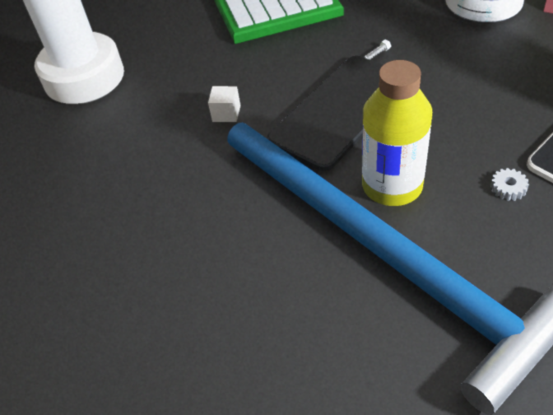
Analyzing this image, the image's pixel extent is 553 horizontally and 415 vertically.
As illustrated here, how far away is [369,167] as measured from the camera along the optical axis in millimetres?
514

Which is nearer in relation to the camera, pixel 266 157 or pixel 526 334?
pixel 526 334

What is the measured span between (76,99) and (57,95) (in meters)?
0.021

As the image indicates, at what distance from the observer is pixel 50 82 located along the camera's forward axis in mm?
641

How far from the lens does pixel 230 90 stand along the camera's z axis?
2.014 ft

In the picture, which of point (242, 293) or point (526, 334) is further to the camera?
point (242, 293)

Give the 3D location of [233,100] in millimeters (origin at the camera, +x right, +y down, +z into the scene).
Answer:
(-42, -103, 605)

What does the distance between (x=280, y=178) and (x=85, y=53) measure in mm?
254

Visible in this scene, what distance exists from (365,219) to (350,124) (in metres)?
0.130

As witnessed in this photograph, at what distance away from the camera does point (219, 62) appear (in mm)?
684

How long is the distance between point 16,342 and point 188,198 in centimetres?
18.1

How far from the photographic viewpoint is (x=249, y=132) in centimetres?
57.1

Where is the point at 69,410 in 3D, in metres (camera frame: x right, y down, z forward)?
(-0.145, 0.143, 0.444)

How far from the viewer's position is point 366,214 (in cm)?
49.8

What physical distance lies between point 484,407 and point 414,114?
0.211 meters

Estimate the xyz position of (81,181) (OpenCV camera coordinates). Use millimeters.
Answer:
(-182, -24, 588)

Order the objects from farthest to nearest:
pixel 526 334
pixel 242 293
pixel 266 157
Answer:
pixel 266 157, pixel 242 293, pixel 526 334

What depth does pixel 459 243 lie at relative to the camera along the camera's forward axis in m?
0.502

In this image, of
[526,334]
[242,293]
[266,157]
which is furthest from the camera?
[266,157]

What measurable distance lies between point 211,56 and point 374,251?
0.322 m

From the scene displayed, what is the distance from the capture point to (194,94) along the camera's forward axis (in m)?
0.654

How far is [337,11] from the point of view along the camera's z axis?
2.332 ft
